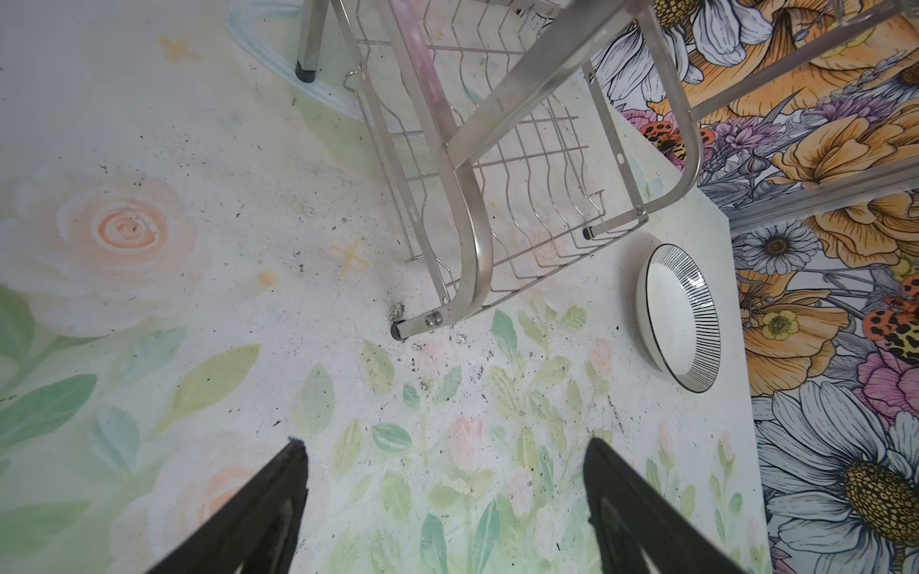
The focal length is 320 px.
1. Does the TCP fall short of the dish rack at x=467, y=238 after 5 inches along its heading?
Nope.
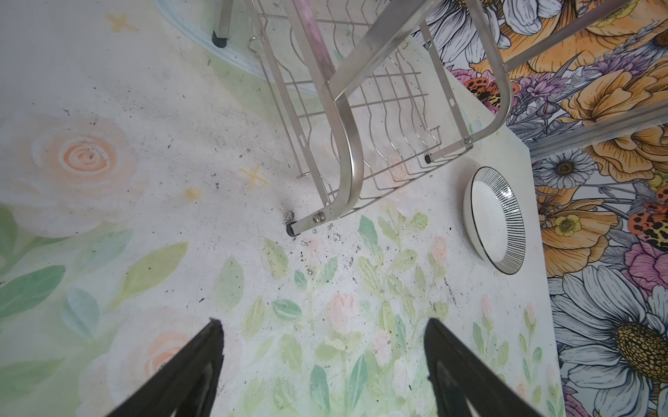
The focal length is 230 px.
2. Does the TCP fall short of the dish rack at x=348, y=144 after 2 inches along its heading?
Yep.
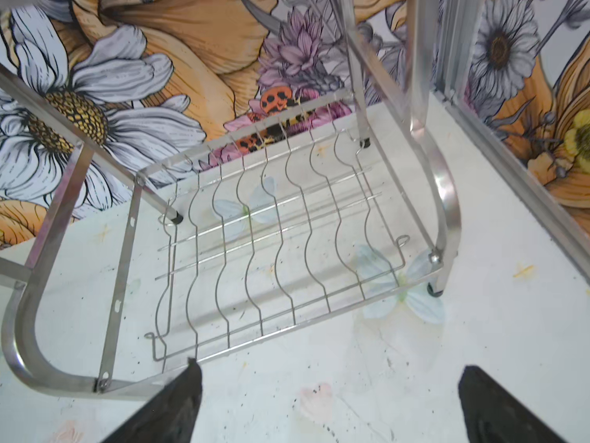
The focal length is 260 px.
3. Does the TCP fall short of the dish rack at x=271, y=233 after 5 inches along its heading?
Yep.
